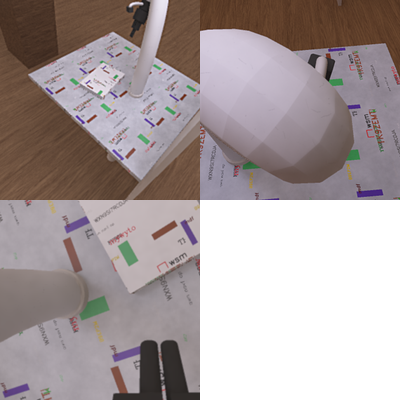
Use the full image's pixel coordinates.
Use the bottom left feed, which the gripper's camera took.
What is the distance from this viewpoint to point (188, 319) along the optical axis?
337mm

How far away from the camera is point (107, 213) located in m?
0.354

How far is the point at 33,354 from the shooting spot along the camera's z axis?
1.486 feet

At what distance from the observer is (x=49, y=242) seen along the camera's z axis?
42.9 centimetres

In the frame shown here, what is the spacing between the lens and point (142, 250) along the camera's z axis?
334mm

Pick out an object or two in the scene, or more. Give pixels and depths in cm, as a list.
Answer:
- book (139,208): 33.3 cm
